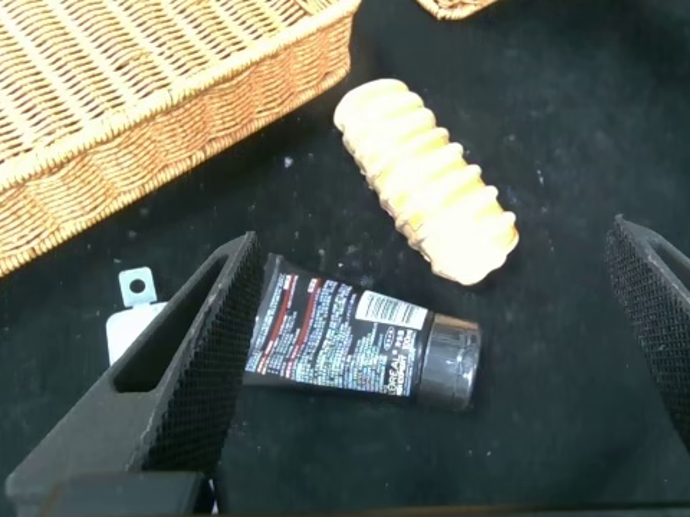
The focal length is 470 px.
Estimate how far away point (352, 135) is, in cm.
29.2
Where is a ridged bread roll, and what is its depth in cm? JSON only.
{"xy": [454, 223], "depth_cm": 27.2}
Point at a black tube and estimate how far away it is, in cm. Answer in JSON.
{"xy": [342, 338], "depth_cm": 24.3}
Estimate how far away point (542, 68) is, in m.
0.38
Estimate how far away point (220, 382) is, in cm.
9.4
